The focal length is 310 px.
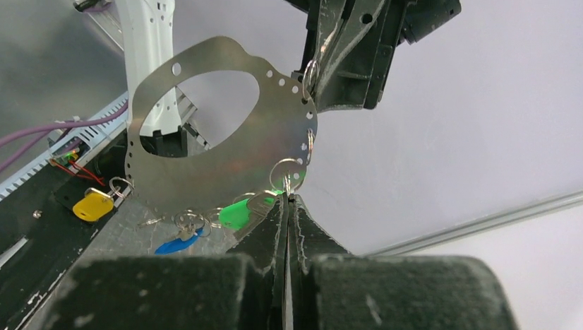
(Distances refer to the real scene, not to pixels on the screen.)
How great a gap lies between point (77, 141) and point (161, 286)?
565mm

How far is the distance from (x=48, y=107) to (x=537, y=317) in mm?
1043

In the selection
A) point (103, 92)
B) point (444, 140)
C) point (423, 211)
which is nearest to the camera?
point (103, 92)

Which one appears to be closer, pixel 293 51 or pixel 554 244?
pixel 293 51

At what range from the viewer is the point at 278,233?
9.5 centimetres

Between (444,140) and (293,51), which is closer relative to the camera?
(293,51)

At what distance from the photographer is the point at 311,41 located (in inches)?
9.96

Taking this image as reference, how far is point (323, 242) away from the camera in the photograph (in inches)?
3.40

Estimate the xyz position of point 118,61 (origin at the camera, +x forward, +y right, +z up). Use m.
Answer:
(0.627, -0.356, 0.214)

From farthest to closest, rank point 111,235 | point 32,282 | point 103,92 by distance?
point 103,92 > point 111,235 > point 32,282

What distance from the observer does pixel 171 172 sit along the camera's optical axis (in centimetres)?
18.1

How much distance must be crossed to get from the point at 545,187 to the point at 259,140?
3.053 ft

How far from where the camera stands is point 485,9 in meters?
0.575

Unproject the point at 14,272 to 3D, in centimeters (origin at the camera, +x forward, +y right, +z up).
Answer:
(35.8, -32.7, -12.7)

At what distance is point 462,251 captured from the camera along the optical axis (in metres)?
0.878

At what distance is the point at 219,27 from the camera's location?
0.653 metres

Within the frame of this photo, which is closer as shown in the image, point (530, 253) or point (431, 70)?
point (431, 70)

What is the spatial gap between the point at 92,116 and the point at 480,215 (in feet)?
3.234

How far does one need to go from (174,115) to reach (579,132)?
874mm

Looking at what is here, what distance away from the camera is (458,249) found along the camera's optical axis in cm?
88.8

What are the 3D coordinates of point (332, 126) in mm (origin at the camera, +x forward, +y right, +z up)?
(764, 103, 97)

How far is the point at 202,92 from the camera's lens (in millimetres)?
748

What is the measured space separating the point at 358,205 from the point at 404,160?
0.201 m
